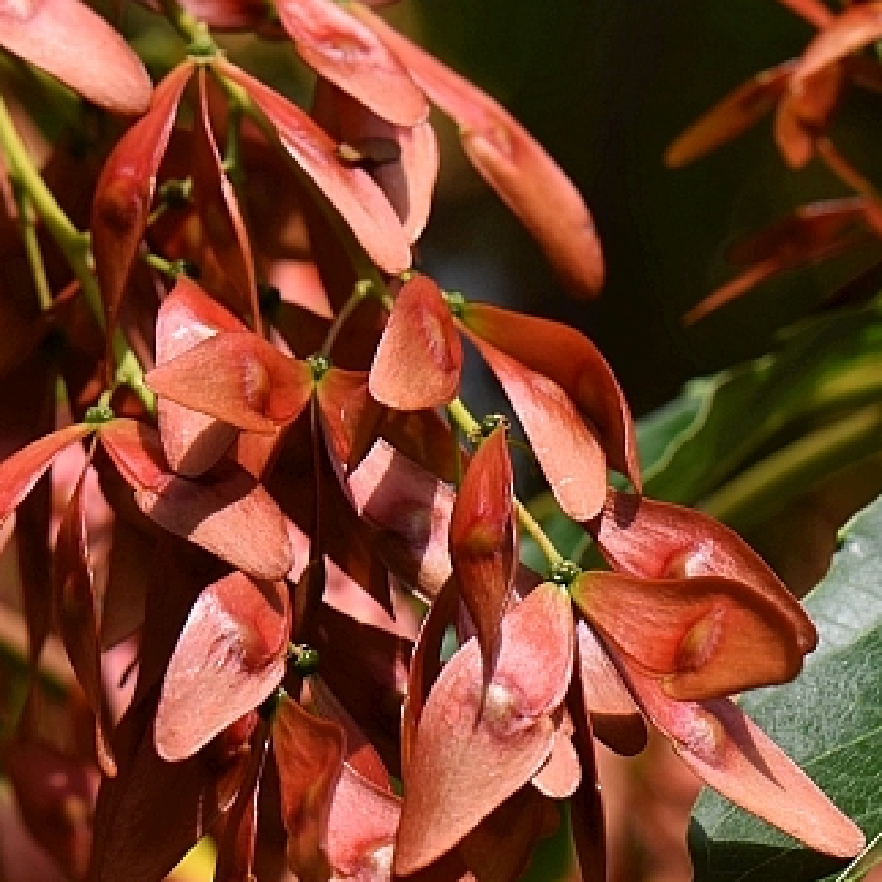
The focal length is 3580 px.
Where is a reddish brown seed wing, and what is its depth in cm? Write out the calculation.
Position in the image: (487, 727)
Edges: (402, 875), (566, 593)
Size in the image = √((566 - 402)² + (875 - 593)²) = 326 px
Real size ≈ 3.2 cm
Depth = focal length × real size / size in the image = 3580 × 3.2 / 326 = 35.1 cm
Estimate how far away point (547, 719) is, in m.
0.352
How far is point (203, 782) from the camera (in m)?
0.370
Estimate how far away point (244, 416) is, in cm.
36.1
